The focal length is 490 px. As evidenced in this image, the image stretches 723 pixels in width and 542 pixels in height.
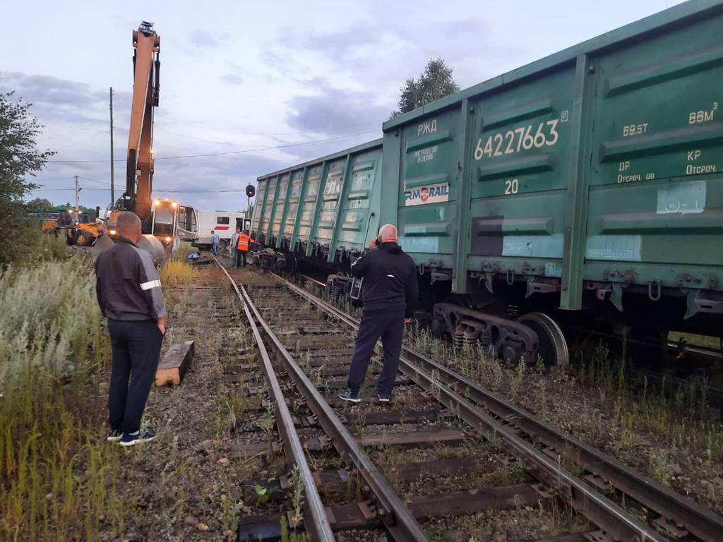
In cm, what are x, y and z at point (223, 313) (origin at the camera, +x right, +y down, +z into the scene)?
(-284, 88, 1003)

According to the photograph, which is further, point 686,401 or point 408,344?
point 408,344

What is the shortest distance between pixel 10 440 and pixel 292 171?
11.8 meters

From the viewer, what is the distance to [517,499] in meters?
3.09

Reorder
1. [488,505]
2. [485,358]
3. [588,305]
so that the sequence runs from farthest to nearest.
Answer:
[485,358] → [588,305] → [488,505]

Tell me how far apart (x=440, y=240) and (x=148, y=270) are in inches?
170

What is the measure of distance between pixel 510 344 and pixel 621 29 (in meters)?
3.54

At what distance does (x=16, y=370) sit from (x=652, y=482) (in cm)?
487

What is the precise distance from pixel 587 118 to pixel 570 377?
2909mm

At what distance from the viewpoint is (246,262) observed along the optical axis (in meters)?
21.4

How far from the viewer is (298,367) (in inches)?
226

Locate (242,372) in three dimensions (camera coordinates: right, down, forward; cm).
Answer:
(-145, 124, 594)

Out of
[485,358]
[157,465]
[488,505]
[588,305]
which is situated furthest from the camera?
[485,358]

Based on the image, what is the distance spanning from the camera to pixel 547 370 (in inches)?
228

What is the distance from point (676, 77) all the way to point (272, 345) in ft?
18.5

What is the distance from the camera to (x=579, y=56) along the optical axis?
16.3 ft

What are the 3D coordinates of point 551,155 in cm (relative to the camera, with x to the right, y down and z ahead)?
(208, -126, 534)

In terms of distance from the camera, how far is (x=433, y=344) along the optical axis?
7.00m

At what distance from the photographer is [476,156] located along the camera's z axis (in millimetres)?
6406

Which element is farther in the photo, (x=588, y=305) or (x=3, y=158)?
(x=3, y=158)

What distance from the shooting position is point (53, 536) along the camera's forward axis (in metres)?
2.68

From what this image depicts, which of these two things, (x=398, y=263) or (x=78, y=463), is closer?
(x=78, y=463)

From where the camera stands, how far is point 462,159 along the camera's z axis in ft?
21.6
